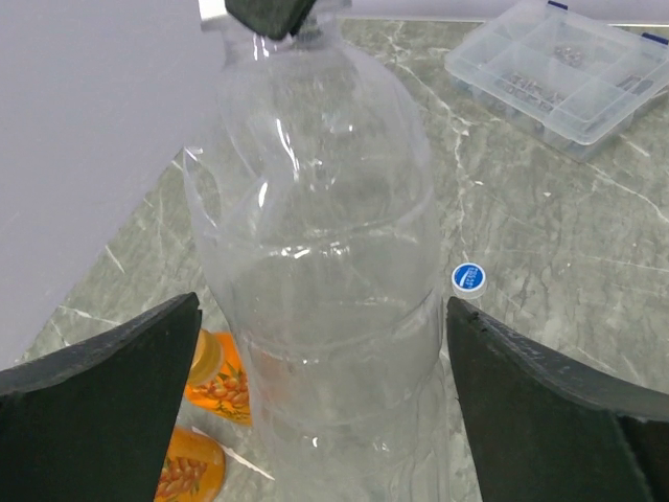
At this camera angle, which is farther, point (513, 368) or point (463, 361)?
point (463, 361)

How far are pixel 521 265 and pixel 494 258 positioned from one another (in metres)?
0.023

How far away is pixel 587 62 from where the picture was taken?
1.488 ft

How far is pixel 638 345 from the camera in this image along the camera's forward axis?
34.1 cm

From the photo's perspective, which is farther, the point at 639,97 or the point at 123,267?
the point at 123,267

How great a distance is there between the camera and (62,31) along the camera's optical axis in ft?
1.645

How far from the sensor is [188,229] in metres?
0.565

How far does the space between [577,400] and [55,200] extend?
60.4cm

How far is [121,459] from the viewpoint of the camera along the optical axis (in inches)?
3.94

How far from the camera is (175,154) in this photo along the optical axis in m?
0.658

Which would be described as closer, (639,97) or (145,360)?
(145,360)

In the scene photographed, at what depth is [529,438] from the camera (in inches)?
3.24

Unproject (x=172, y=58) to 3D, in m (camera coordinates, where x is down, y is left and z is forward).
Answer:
(-0.264, 0.221, 0.619)

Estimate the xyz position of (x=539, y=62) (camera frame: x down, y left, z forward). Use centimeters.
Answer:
(-20.2, -22.0, 47.8)

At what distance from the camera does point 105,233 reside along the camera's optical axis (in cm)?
59.9

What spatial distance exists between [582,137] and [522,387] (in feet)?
1.319

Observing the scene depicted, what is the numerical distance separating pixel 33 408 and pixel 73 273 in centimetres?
58.0

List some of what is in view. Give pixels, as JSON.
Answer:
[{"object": "clear bottle", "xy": [317, 261]}]
